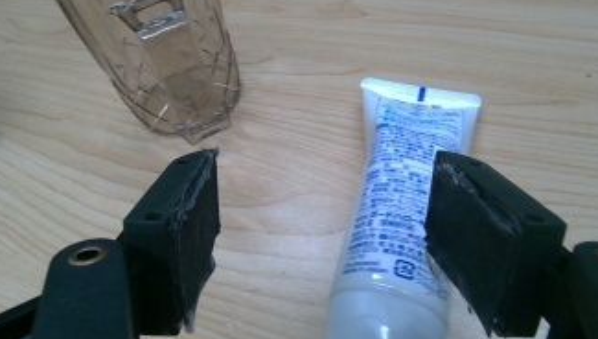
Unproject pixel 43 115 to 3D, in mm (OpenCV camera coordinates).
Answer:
(-180, -38, 275)

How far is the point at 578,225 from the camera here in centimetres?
16.6

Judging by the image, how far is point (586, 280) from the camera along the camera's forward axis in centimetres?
6.3

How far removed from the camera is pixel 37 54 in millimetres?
330

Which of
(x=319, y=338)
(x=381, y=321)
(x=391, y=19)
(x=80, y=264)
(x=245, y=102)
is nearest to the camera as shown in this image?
(x=80, y=264)

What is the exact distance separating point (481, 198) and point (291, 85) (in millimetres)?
183

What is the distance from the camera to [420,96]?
0.21 meters

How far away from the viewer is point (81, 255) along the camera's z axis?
6.7 cm

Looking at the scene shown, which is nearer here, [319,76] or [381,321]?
[381,321]

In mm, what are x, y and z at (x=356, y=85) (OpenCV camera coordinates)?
(34, -50, 240)

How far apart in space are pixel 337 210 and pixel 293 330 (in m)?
0.06

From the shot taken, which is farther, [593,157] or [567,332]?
[593,157]

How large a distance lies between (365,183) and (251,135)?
91mm

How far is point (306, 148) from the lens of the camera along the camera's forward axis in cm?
21.5

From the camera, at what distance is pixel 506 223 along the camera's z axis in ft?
0.24

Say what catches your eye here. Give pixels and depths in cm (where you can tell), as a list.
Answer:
- clear plastic mug [151, 35]
- white squeeze tube [403, 212]: 14.0 cm

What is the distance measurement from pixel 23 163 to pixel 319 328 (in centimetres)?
21.3

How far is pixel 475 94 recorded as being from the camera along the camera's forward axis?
0.680ft
